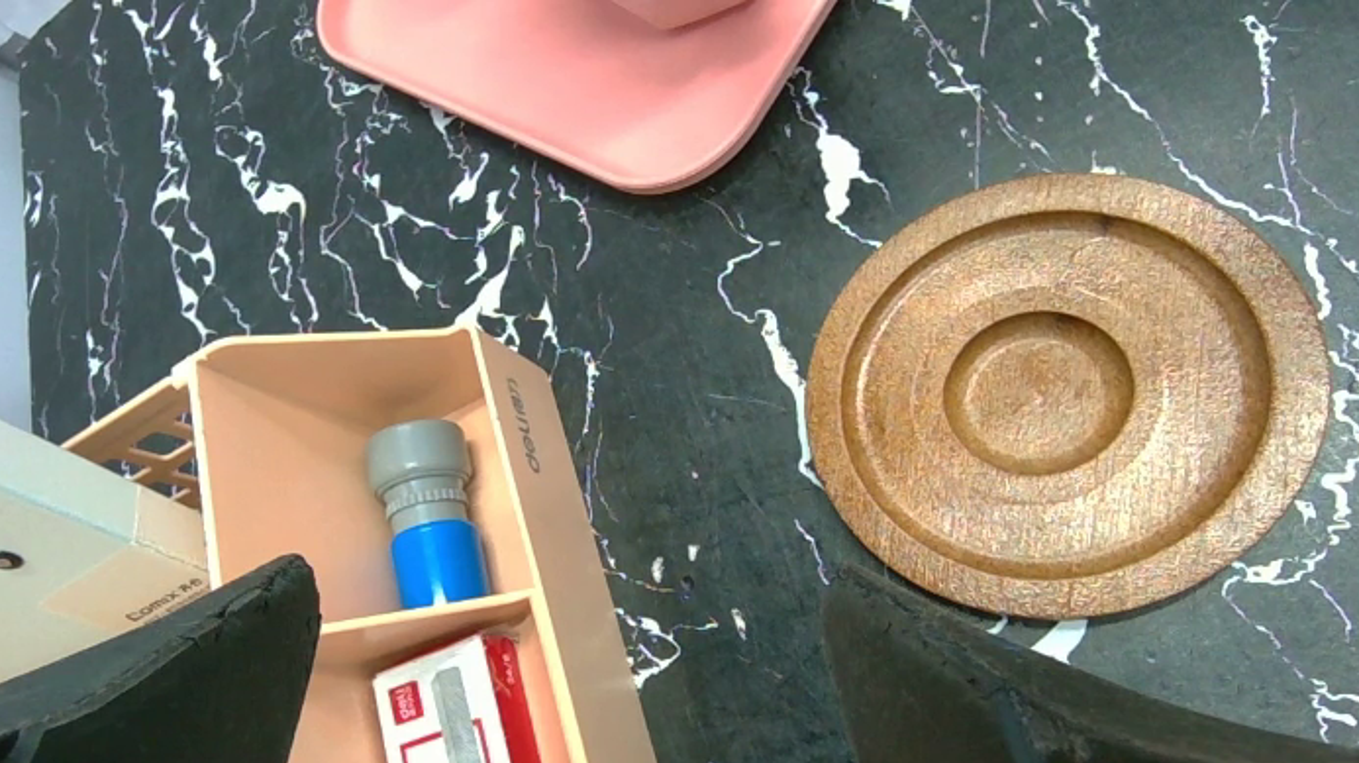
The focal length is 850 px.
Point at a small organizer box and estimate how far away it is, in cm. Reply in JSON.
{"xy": [240, 436], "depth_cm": 22.9}
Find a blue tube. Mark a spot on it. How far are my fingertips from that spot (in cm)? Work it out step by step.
Where the fingertips would meet: at (567, 580), depth ≈ 14.9 cm
Blue tube: at (438, 548), depth ≈ 25.3 cm
Ahead = object depth - fingertip depth = 25.3 - 14.9 = 10.4 cm
Right of the fingertips ≈ -4.0 cm
Down from the fingertips ≈ 0.3 cm
Total distance = √(ahead² + right² + down²) = √(10.4² + (-4.0)² + 0.3²) = 11.1 cm
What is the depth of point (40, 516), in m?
0.192
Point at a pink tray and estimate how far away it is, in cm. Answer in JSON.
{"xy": [634, 99], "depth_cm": 28.2}
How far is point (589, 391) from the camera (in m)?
0.271
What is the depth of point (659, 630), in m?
0.243
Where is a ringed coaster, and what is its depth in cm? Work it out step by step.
Position in the image: (1071, 373)
Edge pixels: (1068, 175), (1068, 616)
Span in the image = 616 - 175 = 441 px
Physical span ≈ 10.7 cm
Distance = focal length · physical span / span in the image = 850 · 10.7 / 441 = 20.6 cm
